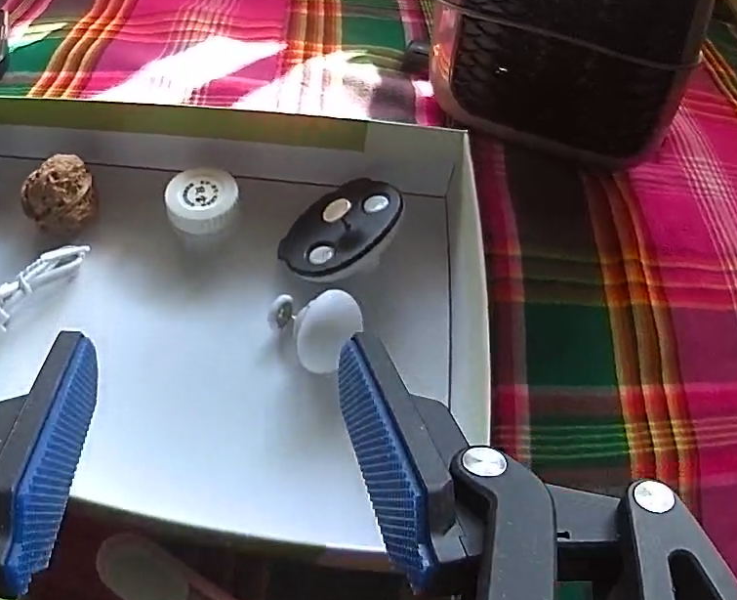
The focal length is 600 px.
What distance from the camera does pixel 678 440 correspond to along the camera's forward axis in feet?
0.626

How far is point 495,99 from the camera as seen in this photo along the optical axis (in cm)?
24.0

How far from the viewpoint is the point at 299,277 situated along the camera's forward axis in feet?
0.689

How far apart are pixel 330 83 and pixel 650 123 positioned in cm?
15.2

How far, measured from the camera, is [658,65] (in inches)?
8.01

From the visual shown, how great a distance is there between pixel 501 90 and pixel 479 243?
89mm

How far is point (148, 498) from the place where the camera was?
0.161 meters

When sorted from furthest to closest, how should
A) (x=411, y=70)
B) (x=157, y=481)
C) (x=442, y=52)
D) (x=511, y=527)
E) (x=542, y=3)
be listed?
(x=411, y=70) > (x=442, y=52) > (x=542, y=3) > (x=157, y=481) > (x=511, y=527)

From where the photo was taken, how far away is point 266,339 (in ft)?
0.642

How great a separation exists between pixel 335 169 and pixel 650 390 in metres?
0.146

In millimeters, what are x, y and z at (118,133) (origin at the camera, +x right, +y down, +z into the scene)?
(-97, -64, 214)

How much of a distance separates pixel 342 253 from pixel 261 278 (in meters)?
0.034

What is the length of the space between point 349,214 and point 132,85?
143 mm

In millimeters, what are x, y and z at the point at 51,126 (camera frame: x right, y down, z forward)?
(-127, -69, 211)

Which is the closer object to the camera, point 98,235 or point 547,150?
point 98,235

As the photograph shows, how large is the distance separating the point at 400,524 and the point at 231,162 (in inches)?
6.84

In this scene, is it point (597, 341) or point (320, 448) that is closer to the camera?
point (320, 448)

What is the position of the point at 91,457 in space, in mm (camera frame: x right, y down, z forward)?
(-80, 51, 165)

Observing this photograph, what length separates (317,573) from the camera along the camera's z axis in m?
0.158

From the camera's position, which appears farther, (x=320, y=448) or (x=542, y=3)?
(x=542, y=3)

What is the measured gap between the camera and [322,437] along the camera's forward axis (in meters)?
0.180

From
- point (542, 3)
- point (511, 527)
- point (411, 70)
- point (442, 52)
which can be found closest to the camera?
point (511, 527)

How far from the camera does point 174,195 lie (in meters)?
0.200
